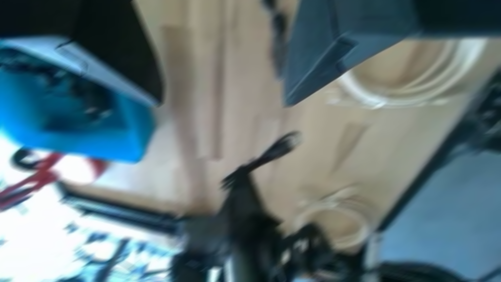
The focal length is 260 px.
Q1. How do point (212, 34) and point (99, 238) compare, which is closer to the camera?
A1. point (212, 34)

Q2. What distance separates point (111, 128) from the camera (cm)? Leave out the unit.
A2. 47.9

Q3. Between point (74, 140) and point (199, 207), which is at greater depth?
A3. point (199, 207)

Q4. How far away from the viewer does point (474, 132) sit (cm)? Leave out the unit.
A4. 32.7

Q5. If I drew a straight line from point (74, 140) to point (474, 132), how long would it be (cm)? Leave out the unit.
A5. 61.1

